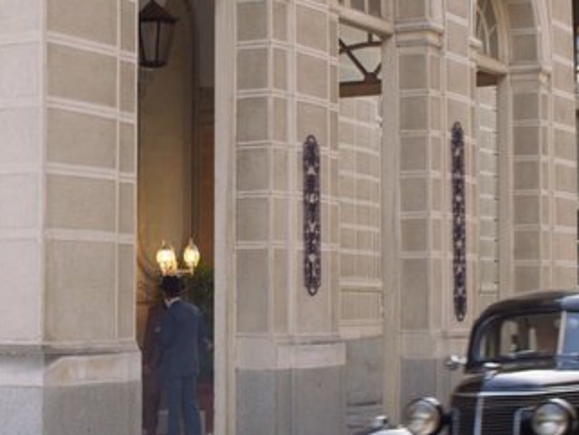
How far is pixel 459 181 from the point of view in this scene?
60.6 feet

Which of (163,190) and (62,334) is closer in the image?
(62,334)

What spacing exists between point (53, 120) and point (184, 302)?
23.4 feet

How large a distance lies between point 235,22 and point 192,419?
5.34m

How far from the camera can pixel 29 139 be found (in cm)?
1079

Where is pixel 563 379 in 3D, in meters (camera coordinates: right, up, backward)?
(1.65, -0.98, -9.93)

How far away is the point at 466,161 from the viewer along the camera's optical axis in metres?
18.6

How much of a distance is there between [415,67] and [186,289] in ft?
14.7

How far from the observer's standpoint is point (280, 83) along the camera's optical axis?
1412 cm

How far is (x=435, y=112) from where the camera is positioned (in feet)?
57.6

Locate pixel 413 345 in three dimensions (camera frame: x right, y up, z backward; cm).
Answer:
(133, -137, -1756)

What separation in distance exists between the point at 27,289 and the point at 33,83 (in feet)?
4.53

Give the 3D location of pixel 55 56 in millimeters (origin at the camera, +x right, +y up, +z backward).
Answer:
(-1592, 1090, -10929)

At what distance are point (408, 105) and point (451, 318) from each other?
2449 mm

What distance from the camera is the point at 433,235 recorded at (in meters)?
17.6

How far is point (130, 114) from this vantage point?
1185 cm

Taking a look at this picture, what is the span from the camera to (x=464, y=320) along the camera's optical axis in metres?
18.5

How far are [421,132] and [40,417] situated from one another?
306 inches

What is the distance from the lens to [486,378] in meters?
10.1
